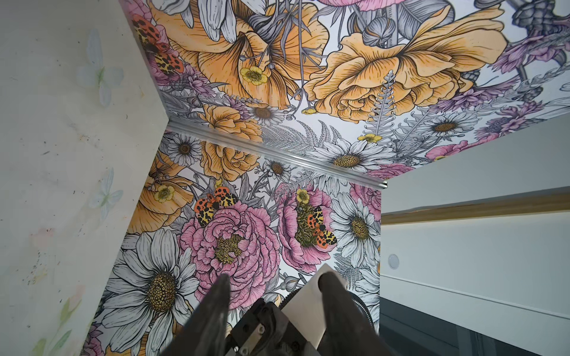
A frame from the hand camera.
I'd like the distance from the camera to point (510, 49). Tell me briefly.
The scene depth at point (510, 49) is 0.341 metres.
Compared with point (204, 197), is point (390, 51) farther from the camera?
no
How much more remote from the camera is point (449, 303) than point (179, 152)? Tell me briefly.
The range offset of point (449, 303) beyond point (179, 152) is 0.751 metres.
Depth estimate for point (108, 72), please. Tell me briefly.
The distance from the camera to point (108, 72) is 0.350 metres.
In this image, is point (308, 149) over 0.43 metres away from the camera?
yes
